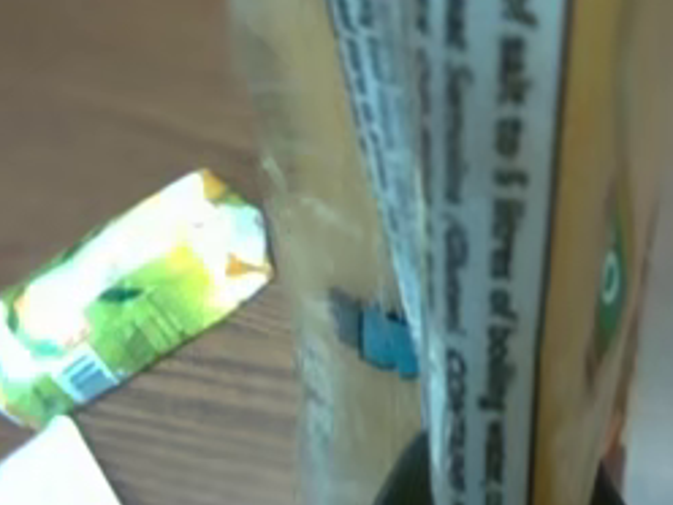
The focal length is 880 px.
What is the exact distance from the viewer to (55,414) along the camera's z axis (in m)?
0.47

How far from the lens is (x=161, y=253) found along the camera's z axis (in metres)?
0.46

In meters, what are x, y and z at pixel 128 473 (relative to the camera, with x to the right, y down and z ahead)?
(-0.095, 0.103, 0.456)

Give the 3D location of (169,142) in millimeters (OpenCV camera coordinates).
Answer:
(-93, -65, 528)

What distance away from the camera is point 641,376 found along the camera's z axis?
0.42 m

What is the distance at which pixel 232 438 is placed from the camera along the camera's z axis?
1.481 feet

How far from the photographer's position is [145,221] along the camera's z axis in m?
0.47

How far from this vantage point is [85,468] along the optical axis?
0.45 metres

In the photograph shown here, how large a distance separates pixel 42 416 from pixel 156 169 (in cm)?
14.2

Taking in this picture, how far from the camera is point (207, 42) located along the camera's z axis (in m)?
0.55

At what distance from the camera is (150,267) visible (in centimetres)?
45.4

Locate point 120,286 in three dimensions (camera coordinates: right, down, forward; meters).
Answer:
(-0.100, 0.015, 0.453)

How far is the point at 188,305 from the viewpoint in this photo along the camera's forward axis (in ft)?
1.50
